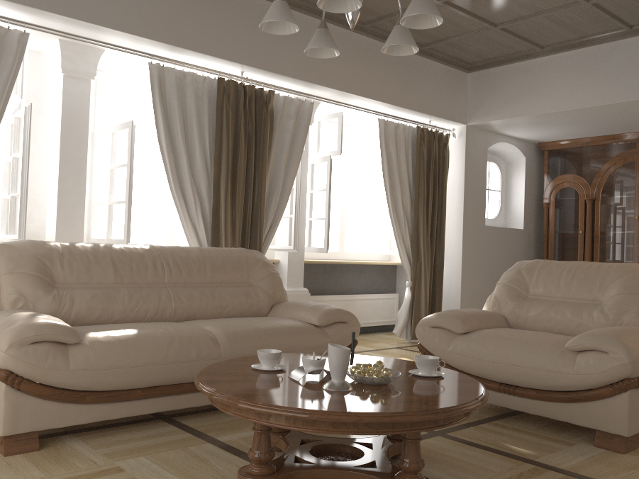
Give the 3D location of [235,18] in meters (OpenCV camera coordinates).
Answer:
(-0.63, -1.67, 4.74)

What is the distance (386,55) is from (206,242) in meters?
2.55

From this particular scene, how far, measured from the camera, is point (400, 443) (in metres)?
2.73

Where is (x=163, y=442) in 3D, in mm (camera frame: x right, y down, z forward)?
(-711, 926, 2861)

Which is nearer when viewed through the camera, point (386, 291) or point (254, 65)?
point (254, 65)

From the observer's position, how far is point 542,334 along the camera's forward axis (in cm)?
353

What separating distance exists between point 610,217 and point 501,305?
3.61 meters

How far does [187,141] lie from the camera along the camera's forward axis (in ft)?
15.5

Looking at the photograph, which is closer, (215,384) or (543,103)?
(215,384)

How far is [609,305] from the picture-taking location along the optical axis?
3591 millimetres

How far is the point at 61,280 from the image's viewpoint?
10.9ft

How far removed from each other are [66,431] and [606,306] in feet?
9.67

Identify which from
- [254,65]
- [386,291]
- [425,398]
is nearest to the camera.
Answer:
[425,398]

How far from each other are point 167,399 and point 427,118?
172 inches

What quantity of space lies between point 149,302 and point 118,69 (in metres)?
2.37

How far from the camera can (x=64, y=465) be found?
2517 mm

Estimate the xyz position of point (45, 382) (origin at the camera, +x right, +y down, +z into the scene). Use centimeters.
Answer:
(-117, 61, 267)

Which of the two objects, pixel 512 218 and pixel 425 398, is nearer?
pixel 425 398

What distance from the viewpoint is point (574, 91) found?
19.2ft

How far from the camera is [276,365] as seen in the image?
2.73 meters

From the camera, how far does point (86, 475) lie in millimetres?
2413

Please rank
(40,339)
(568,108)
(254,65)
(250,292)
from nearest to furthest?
(40,339) < (250,292) < (254,65) < (568,108)

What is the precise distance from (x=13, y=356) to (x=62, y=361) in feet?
0.67
